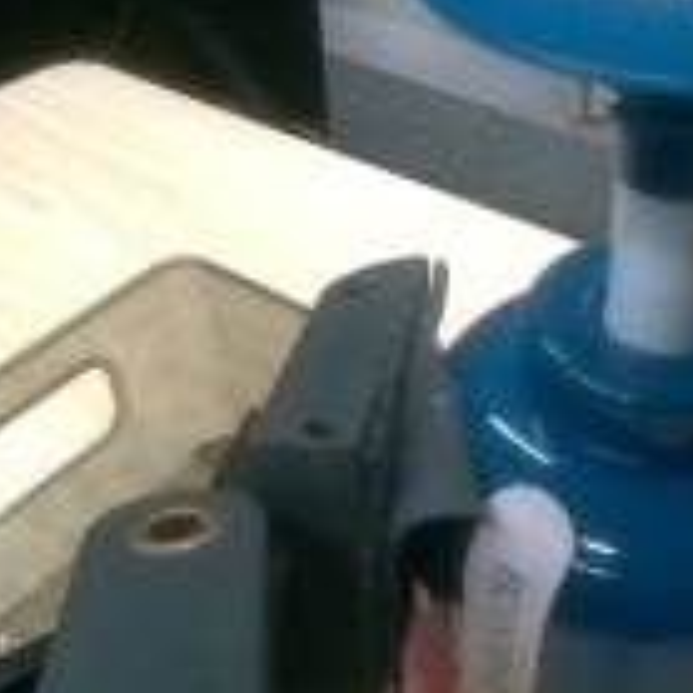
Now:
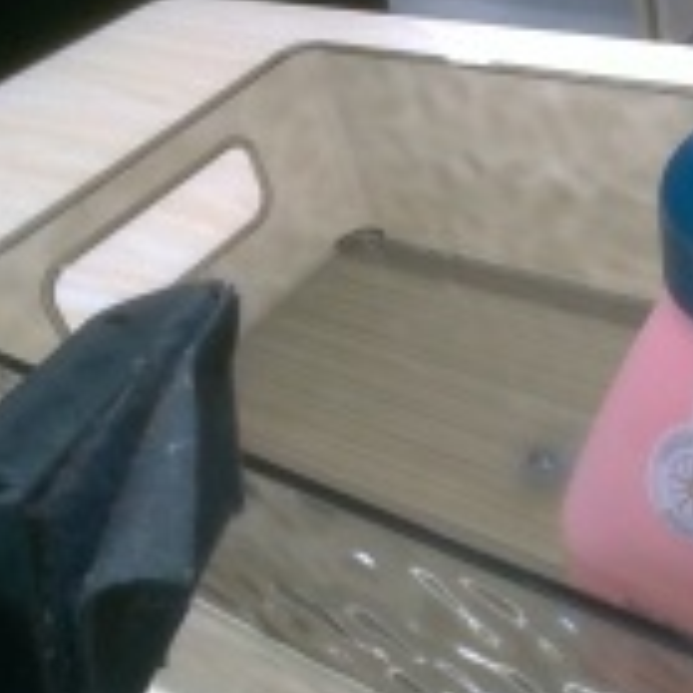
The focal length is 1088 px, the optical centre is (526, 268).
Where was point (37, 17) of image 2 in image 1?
out of view
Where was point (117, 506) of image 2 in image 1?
on the gripper
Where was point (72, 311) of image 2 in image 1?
out of view
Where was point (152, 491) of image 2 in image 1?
on the gripper
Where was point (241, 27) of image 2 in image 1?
[143, 121]
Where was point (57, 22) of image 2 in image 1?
out of view
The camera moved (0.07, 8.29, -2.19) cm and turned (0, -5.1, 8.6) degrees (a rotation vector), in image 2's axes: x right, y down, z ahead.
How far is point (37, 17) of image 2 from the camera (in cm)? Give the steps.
In image 1: out of view, so can't triangulate
Depth ≈ 120.2 cm
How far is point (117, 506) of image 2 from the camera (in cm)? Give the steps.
In image 1: it moves with the camera, so can't triangulate
Depth ≈ 7.5 cm
